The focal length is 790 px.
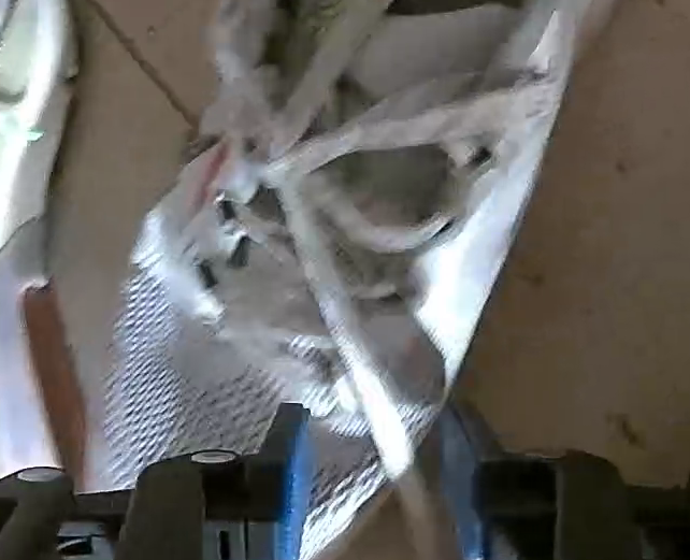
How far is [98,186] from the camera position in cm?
28.3

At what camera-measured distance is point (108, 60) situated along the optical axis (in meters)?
0.290

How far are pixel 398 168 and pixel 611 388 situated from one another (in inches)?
3.54

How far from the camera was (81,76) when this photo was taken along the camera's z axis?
294mm

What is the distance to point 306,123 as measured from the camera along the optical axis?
0.577 ft

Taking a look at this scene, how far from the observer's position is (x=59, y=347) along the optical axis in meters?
0.278

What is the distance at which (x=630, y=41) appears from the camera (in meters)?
0.220

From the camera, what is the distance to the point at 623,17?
221mm

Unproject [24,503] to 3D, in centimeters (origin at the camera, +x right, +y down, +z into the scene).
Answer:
(-3.6, 2.5, 8.3)

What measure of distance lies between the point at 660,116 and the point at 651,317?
0.189 feet

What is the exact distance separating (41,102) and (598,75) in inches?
7.13

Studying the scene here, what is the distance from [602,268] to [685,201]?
3.0 centimetres

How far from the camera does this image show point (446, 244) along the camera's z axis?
167 mm

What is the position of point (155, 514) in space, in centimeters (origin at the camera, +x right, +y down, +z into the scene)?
(-2.0, 2.5, 8.0)

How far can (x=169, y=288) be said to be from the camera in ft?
0.665

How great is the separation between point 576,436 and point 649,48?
0.114 m

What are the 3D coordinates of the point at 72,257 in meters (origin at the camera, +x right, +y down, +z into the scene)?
(-0.100, -0.007, 0.283)

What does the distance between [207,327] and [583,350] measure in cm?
10.1
